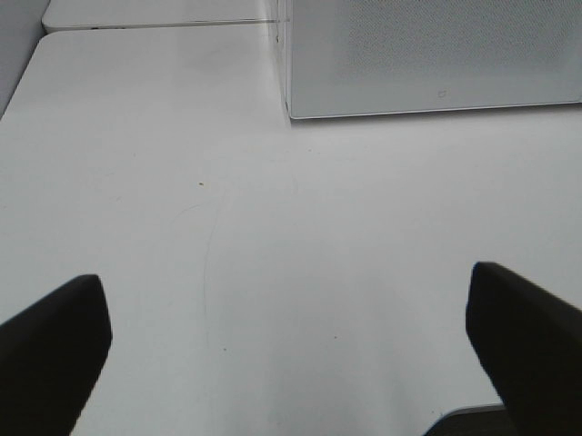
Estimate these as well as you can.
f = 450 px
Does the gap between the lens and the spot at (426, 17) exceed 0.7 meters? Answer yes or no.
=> No.
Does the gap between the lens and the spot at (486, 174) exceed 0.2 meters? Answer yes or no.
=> Yes.
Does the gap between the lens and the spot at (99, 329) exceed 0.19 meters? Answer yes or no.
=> No.
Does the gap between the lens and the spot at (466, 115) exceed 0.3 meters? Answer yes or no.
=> Yes.
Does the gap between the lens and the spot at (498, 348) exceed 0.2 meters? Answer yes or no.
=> No.
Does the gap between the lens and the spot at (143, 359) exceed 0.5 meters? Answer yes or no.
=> No.
